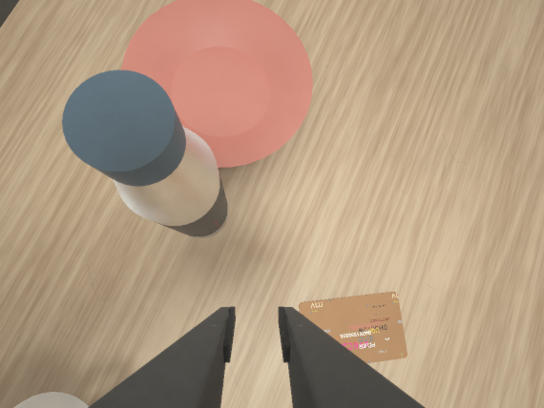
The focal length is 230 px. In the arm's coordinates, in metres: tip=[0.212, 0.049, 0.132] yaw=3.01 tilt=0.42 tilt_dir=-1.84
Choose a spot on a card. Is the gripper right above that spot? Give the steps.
Card: at (362, 324)
Going straight down, the gripper lands at: (248, 283)
Offset right in the picture ~ 0.095 m
Offset up in the picture ~ -0.034 m
Picture right, in the arm's axes = (cos(yaw), sin(yaw)) = (cos(3.01), sin(3.01)) = (-0.991, 0.131)
Picture up, in the arm's axes = (-sin(yaw), cos(yaw)) = (-0.131, -0.991)
Move = offset right * picture right + offset up * picture up = 0.095 * (-0.991, 0.131) + (-0.034) * (-0.131, -0.991) = (-0.090, 0.046) m
Goal = tip + move = (0.212, 0.049) + (-0.090, 0.046) = (0.122, 0.095) m
Distance to move = sqrt((-0.090)**2 + 0.046**2) = 0.101 m
Lined up (within 0.02 m)? 0.101 >= 0.02, so no
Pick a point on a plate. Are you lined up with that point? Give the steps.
Plate: at (227, 73)
Going straight down, the gripper lands at: (248, 283)
Offset right in the picture ~ -0.020 m
Offset up in the picture ~ 0.184 m
Picture right, in the arm's axes = (cos(yaw), sin(yaw)) = (cos(3.01), sin(3.01)) = (-0.991, 0.131)
Picture up, in the arm's axes = (-sin(yaw), cos(yaw)) = (-0.131, -0.991)
Move = offset right * picture right + offset up * picture up = -0.020 * (-0.991, 0.131) + 0.184 * (-0.131, -0.991) = (-0.004, -0.185) m
Goal = tip + move = (0.212, 0.049) + (-0.004, -0.185) = (0.208, -0.136) m
Distance to move = sqrt((-0.004)**2 + (-0.185)**2) = 0.185 m
Lined up (within 0.02 m)? 0.185 >= 0.02, so no
